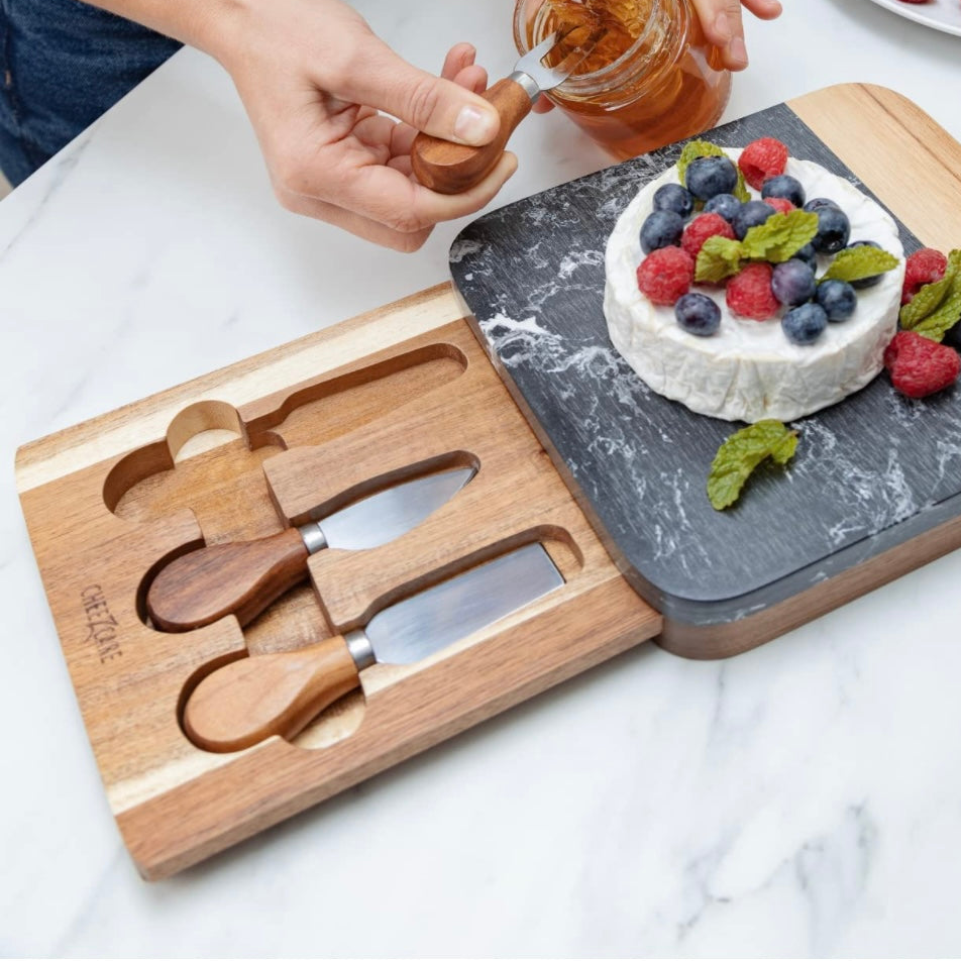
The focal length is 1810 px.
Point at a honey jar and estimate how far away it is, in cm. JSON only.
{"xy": [626, 47], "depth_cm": 70.4}
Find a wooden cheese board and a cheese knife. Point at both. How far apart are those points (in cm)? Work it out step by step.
Wooden cheese board: at (513, 492), depth ~ 64.2 cm
Cheese knife: at (346, 656), depth ~ 60.0 cm
Gap in the image plane ~ 7.4 cm
Depth gap = 64.2 - 60.0 = 4.2 cm
Straight-line distance = sqrt(gap in the image plane**2 + depth gap**2) = sqrt(7.4**2 + 4.2**2) = 8.5 cm
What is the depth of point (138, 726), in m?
0.591
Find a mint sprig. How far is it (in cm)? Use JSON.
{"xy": [747, 458], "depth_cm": 62.1}
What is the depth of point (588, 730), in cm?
60.8
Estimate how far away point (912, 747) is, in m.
0.596
